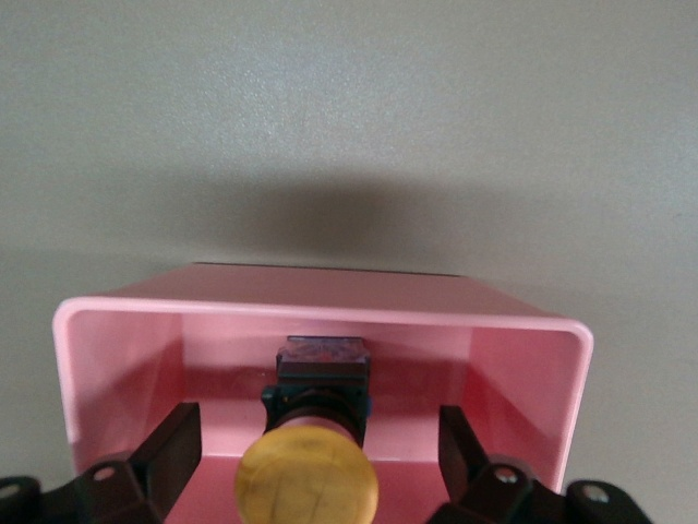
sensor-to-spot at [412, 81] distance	165 millimetres
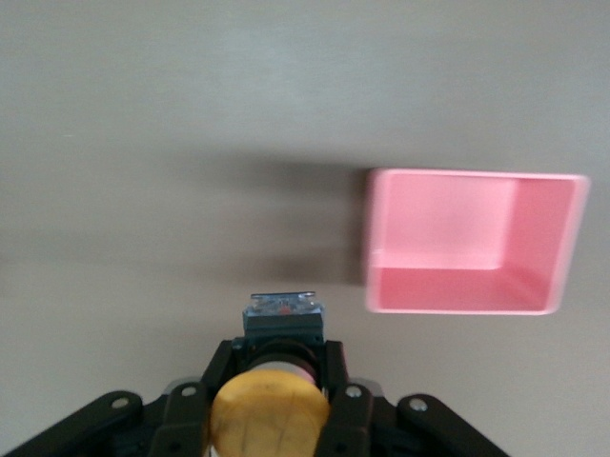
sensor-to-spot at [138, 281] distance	340 millimetres
